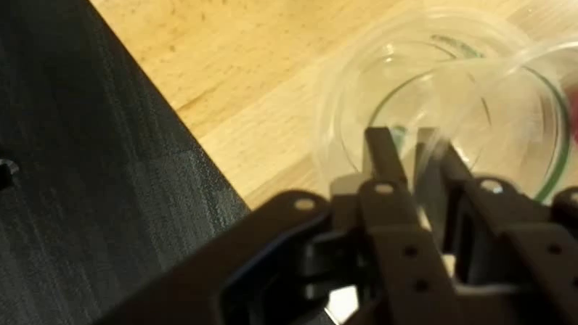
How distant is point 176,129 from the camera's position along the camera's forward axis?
3.914 ft

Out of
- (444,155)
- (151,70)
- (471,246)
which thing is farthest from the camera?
(151,70)

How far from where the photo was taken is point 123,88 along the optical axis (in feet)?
3.82

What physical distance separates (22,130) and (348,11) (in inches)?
42.40

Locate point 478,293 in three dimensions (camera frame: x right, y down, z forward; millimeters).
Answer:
(34, 23, 94)

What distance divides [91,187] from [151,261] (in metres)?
0.22

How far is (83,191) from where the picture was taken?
122.3 cm

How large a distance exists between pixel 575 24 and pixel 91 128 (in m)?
1.07

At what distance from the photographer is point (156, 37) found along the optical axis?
0.940 ft

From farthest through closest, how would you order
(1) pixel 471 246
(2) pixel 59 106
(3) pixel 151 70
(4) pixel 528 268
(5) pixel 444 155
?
1. (2) pixel 59 106
2. (3) pixel 151 70
3. (5) pixel 444 155
4. (1) pixel 471 246
5. (4) pixel 528 268

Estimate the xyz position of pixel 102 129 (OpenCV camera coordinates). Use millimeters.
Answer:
(-403, -73, 1188)

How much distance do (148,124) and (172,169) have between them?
0.372ft

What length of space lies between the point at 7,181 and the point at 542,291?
48.19 inches

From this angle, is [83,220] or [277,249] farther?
[83,220]

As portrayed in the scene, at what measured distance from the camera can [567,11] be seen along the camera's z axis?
0.957ft

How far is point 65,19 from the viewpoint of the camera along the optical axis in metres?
1.12

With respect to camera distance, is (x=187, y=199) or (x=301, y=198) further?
(x=187, y=199)

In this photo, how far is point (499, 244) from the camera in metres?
0.10

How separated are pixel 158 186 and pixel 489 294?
118.2cm

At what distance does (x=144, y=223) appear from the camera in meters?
1.25

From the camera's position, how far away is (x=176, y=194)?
123.5 cm

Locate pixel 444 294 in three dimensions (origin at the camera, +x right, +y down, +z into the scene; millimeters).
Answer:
(25, 21, 84)

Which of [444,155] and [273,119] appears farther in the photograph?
[273,119]
